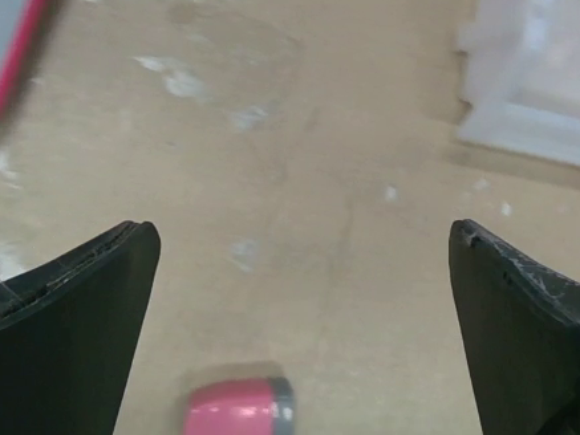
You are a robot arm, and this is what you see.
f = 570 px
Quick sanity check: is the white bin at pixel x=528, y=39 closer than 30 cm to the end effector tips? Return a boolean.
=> True
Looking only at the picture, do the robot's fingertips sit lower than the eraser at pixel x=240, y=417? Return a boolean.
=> False
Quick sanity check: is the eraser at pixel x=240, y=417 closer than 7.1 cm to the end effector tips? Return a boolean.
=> False
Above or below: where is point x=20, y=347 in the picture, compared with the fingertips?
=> Below
